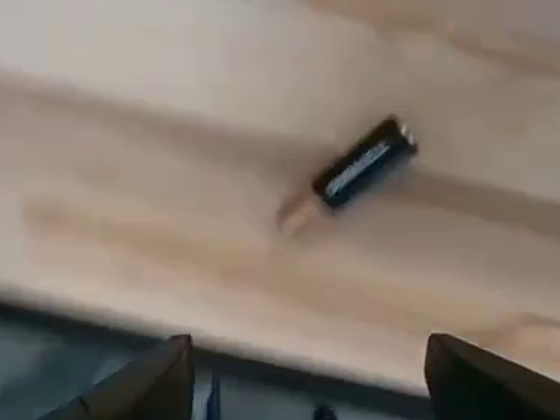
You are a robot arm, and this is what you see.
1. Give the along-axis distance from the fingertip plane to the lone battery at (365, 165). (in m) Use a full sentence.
Moving straight along its axis, the tool tip reaches the level of the lone battery at (365, 165) after 0.061 metres.
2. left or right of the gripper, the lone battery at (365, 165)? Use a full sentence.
Relative to my fingers, the lone battery at (365, 165) is on my right.
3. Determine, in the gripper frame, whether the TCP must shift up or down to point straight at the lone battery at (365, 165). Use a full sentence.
To aim directly at the lone battery at (365, 165), the end effector must shift, in its own frame, up.
